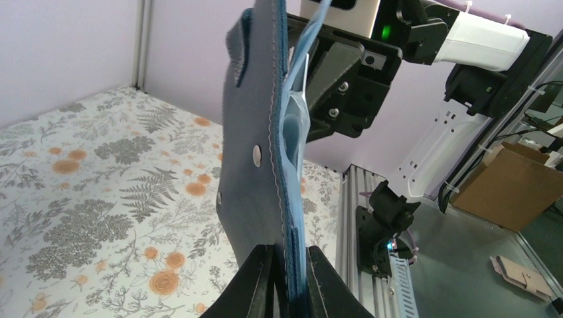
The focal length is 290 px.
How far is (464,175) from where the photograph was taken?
0.850 metres

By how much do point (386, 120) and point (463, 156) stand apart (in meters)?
0.257

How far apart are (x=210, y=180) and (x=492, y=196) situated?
829 mm

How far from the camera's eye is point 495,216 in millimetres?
894

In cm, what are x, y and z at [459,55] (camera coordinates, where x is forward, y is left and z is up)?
(34.1, -21.2, 12.3)

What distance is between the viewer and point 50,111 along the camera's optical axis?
2.110 feet

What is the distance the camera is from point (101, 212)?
0.477m

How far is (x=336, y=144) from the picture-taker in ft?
2.934

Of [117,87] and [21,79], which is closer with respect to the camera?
[21,79]

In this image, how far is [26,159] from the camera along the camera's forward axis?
0.514 m

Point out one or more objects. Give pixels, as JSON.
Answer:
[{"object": "card holder", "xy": [255, 152]}]

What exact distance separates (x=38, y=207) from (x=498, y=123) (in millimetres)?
1016

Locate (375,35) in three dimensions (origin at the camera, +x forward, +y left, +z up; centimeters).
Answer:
(27.8, -9.0, 12.0)

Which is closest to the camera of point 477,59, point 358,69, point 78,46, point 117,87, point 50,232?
point 358,69

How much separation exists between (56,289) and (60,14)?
53.2 centimetres

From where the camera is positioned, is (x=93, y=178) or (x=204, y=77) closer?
(x=93, y=178)

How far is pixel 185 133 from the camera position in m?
0.754

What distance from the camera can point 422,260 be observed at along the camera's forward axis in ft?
2.144
